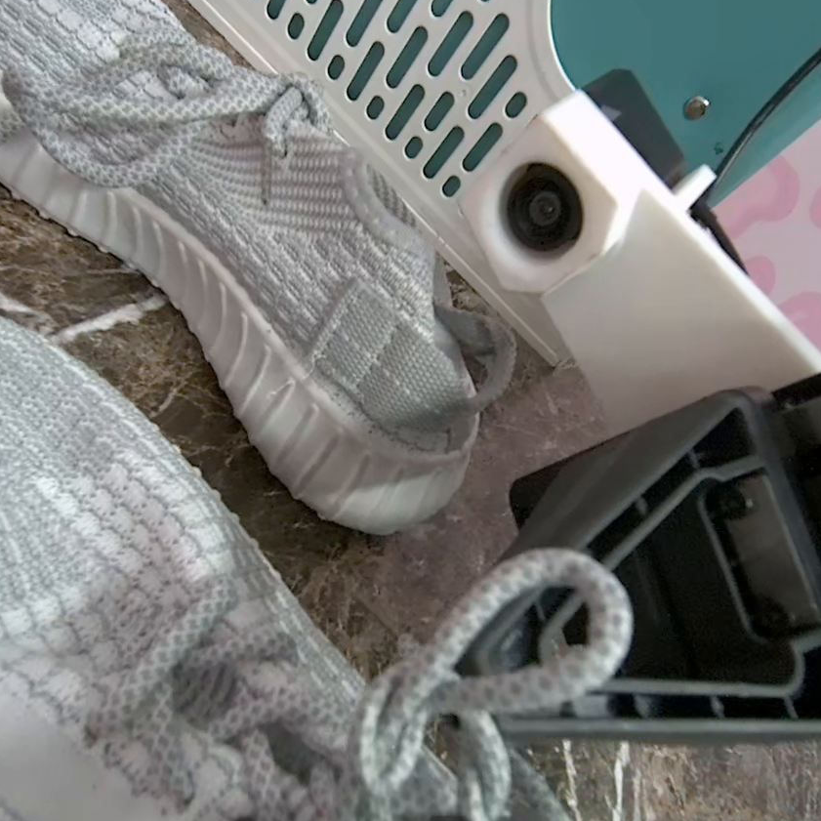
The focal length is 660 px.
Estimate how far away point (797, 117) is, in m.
0.249
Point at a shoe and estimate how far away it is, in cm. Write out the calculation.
Position in the image: (186, 159)
Opposite edges: (109, 251), (290, 79)
Size in pixels = sqrt((290 - 109)**2 + (251 - 79)**2) = 250 px
Real size ~ 7.4 cm
Distance = focal length * real size / size in pixels = 660 * 7.4 / 250 = 19.5 cm
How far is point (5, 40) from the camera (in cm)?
18.5
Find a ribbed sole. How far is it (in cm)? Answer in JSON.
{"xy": [375, 485], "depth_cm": 19.6}
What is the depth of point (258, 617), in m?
0.144
